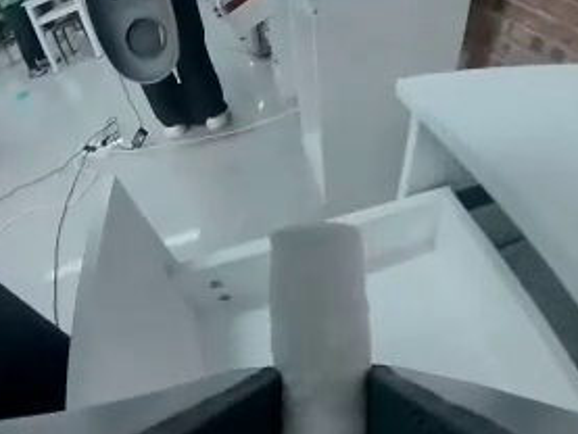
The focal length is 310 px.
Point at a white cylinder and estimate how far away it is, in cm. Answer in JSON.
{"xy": [318, 270], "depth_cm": 10.5}
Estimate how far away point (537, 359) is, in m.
0.212
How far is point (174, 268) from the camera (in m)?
0.271
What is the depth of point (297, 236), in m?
0.107
